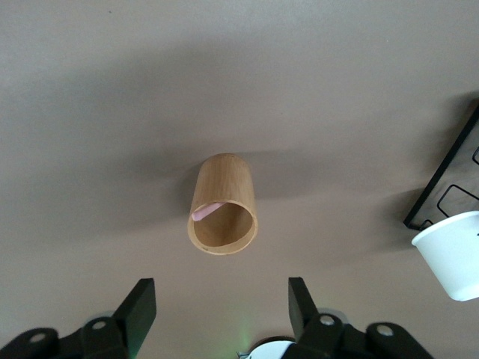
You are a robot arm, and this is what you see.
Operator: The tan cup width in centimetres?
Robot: 7.3 cm
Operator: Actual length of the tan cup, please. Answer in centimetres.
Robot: 13.8 cm
